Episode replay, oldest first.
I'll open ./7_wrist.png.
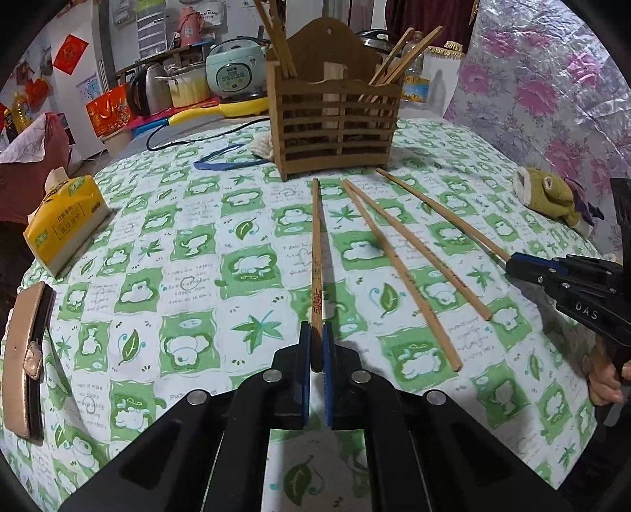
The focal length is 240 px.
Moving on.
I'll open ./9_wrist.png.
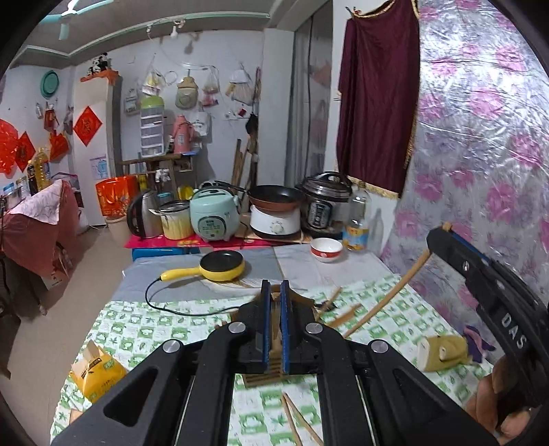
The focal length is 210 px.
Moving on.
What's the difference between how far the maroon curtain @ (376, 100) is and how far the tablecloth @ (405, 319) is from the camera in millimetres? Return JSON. {"answer_mm": 262}
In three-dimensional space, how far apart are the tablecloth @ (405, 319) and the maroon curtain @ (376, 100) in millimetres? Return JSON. {"answer_mm": 876}
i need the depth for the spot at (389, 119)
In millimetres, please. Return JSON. {"answer_mm": 665}
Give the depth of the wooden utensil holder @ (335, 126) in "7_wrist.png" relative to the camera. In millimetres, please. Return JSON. {"answer_mm": 235}
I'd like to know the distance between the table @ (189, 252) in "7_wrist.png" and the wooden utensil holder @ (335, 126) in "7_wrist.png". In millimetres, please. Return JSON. {"answer_mm": 199}
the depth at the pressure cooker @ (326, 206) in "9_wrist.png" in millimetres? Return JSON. {"answer_mm": 891}
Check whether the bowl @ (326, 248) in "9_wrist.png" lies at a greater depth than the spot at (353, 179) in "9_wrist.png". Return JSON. {"answer": false}
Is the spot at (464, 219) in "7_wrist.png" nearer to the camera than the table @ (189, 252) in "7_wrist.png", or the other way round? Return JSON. {"answer": "table @ (189, 252) in \"7_wrist.png\""}
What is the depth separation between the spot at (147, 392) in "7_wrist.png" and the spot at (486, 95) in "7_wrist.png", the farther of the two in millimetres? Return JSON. {"answer_mm": 328}
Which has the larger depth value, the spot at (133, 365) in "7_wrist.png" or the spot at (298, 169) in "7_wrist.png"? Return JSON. {"answer": "spot at (298, 169) in \"7_wrist.png\""}
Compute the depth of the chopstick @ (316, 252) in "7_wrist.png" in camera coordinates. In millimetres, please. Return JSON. {"answer_mm": 180}
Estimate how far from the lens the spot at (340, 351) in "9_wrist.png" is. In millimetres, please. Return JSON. {"answer_mm": 62}
